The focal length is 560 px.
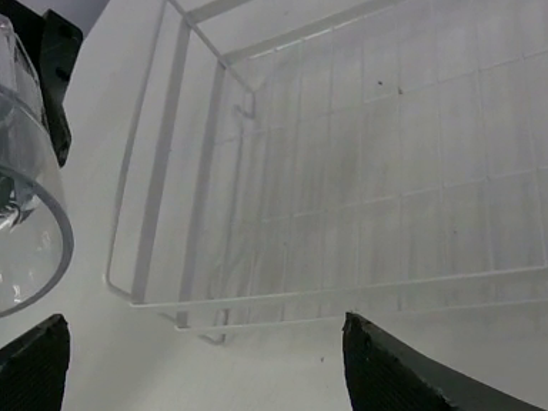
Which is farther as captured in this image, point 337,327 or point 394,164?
point 394,164

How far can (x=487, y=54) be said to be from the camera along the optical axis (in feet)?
1.49

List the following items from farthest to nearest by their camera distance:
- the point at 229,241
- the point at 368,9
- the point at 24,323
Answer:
the point at 24,323 > the point at 368,9 > the point at 229,241

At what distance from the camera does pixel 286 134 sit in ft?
1.67

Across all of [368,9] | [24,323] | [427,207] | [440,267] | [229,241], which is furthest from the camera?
[24,323]

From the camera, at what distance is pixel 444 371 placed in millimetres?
106

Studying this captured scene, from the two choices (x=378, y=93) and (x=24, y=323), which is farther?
(x=24, y=323)

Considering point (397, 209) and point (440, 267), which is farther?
point (397, 209)

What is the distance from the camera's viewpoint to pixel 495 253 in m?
0.38

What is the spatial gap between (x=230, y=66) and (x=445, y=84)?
0.630 feet

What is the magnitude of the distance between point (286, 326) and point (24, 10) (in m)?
0.27

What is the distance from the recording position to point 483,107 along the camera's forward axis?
432 millimetres

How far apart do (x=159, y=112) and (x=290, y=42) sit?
16.0 centimetres

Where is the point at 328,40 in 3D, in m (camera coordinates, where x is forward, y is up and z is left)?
(0.541, 0.152, -0.049)

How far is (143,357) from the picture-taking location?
46.8 centimetres

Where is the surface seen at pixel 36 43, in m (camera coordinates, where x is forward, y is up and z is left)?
(0.268, 0.079, 0.116)

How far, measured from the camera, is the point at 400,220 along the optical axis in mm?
419

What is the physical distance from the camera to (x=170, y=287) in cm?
49.0

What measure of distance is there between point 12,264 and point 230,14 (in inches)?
19.95

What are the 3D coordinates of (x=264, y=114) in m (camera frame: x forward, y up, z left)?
(0.535, 0.084, 0.010)

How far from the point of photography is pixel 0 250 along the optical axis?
0.18m

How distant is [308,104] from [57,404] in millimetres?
418

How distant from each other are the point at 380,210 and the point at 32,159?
306 mm
